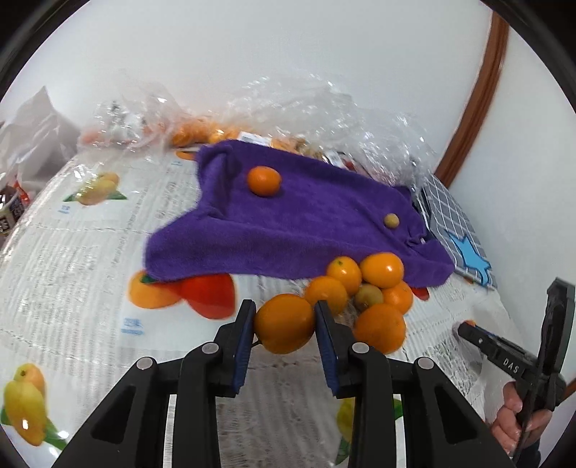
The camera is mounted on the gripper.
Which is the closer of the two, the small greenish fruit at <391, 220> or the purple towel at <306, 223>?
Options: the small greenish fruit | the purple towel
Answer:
the purple towel
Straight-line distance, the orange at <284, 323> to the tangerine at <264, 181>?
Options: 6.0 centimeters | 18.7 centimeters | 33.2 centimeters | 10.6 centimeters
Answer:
18.7 centimeters
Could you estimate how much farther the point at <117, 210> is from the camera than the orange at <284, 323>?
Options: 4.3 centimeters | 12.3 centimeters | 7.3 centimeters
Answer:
7.3 centimeters
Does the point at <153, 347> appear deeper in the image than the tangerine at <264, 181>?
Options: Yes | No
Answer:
No
